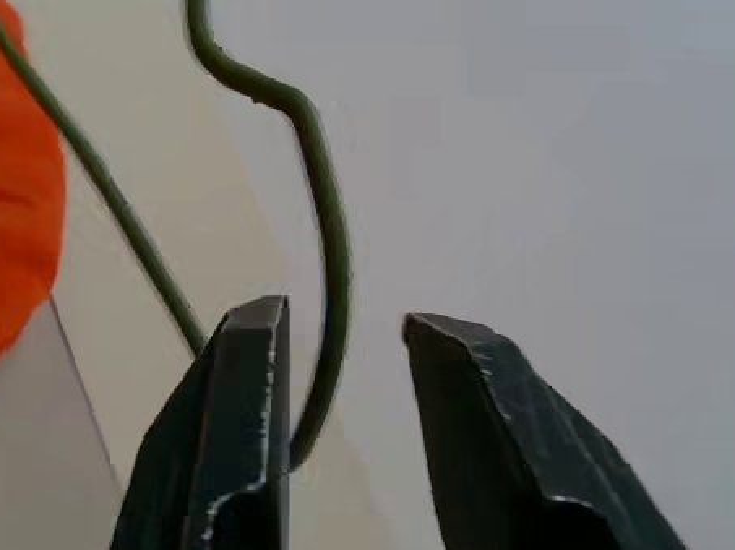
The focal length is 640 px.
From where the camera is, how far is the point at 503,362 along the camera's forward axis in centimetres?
7.7

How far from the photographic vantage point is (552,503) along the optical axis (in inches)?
2.45

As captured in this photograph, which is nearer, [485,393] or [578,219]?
[485,393]

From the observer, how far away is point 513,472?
6.4cm

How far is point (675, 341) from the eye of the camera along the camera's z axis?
0.554 metres

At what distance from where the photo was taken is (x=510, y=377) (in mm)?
75

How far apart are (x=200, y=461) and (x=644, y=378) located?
21.74 inches

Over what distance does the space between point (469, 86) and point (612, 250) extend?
19.0cm

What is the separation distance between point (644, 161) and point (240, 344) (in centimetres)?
56.7

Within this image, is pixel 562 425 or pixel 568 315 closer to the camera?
pixel 562 425

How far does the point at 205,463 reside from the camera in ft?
0.198

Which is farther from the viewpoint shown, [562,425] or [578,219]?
[578,219]

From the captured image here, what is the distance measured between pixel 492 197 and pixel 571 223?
0.071m

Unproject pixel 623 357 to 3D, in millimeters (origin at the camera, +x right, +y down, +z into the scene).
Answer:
(213, 69, 553)

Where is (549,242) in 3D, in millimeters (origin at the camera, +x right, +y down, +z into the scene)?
(155, -28, 567)

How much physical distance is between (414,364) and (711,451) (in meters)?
0.539

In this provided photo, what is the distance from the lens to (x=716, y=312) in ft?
1.825

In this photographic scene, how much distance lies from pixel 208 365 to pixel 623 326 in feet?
1.765

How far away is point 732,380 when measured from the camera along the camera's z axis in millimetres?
550

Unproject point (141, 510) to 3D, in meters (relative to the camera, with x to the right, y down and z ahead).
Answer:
(-0.021, 0.022, 0.058)

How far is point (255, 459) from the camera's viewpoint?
0.061 m
